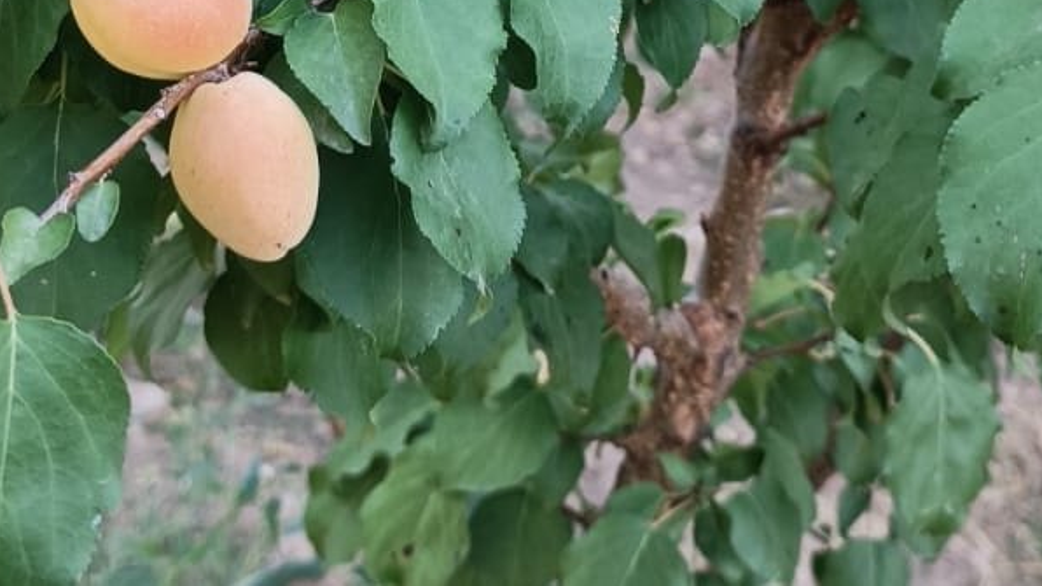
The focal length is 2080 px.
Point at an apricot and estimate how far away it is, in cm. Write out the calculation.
Position in the image: (247, 165)
Edges: (217, 83), (278, 259)
Apparent size = √((278 - 217)² + (259 - 83)²) = 186 px
Actual size ≈ 4.5 cm
Depth = focal length · actual size / apparent size = 2080 · 4.5 / 186 = 50.3 cm
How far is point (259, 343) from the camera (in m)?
0.691
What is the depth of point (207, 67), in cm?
52.0
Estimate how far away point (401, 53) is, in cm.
49.6
